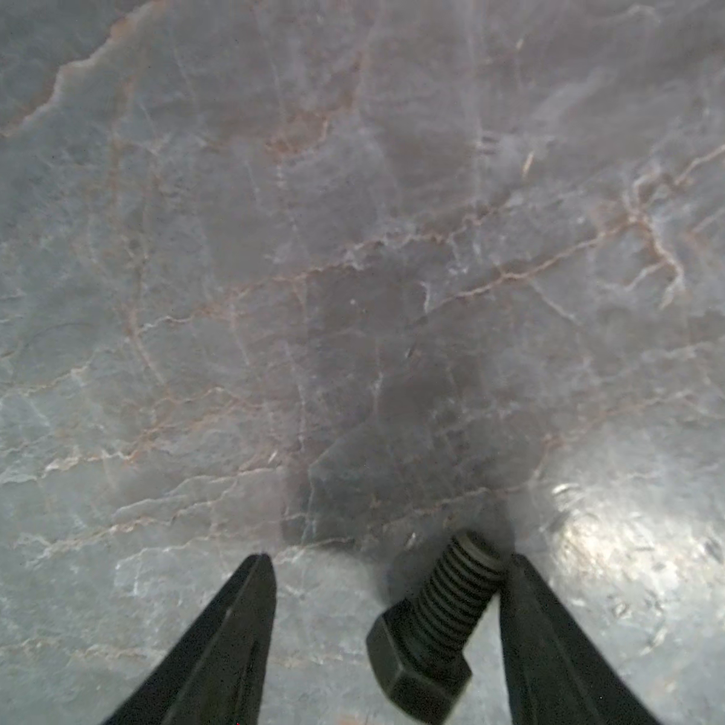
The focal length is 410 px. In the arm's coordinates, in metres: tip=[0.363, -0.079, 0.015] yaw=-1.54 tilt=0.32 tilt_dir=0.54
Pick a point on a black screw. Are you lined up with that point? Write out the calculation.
Black screw: pixel (420, 632)
Where the gripper would land: (384, 559)
Error right in the picture ~ 0.010 m
Error up in the picture ~ -0.005 m
Picture right, in the arm's axes = (cos(yaw), sin(yaw)) = (cos(-1.54), sin(-1.54)) = (0.031, -1.000)
Picture up, in the arm's axes = (-sin(yaw), cos(yaw)) = (1.000, 0.031)
Move = error right * picture right + error up * picture up = 0.010 * (0.031, -1.000) + (-0.005) * (1.000, 0.031) = (-0.005, -0.010) m
New position = tip + move = (0.363, -0.079) + (-0.005, -0.010) = (0.358, -0.089) m
Distance to move = sqrt((-0.005)**2 + (-0.010)**2) = 0.011 m
Lined up (within 0.02 m)? 0.011 < 0.02, so yes
